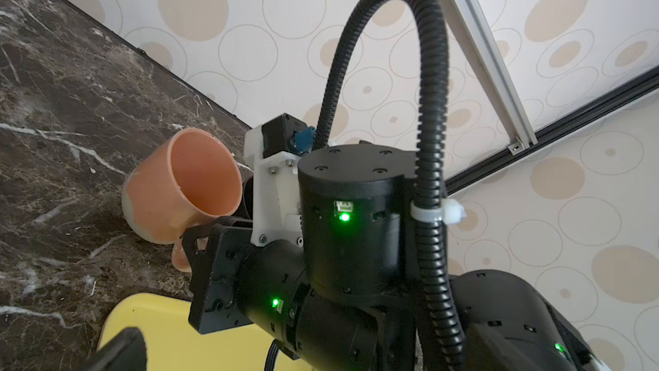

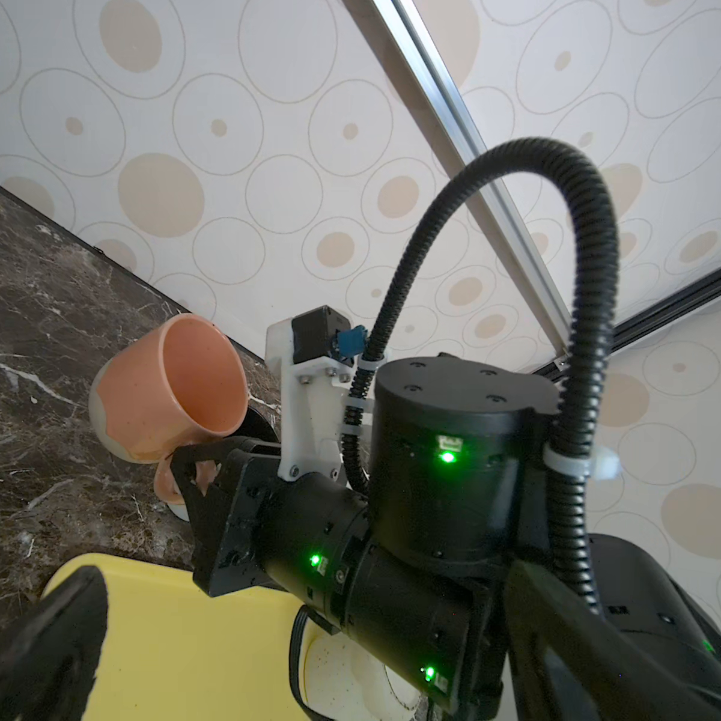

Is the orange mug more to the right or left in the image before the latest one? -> left
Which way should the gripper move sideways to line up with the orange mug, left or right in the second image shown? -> left
